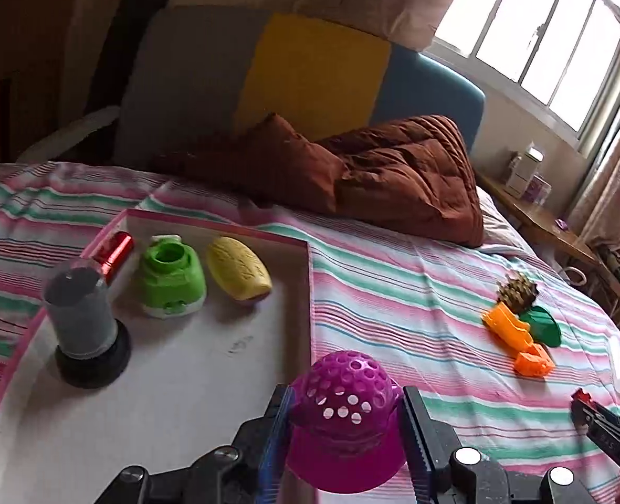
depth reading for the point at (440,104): 0.89 metres.
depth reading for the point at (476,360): 0.28 metres.
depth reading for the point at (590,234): 1.23 metres.
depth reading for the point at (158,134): 0.85 metres.
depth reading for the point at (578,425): 0.23 metres.
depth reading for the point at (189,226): 0.29 metres.
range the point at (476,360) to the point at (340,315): 0.15 metres.
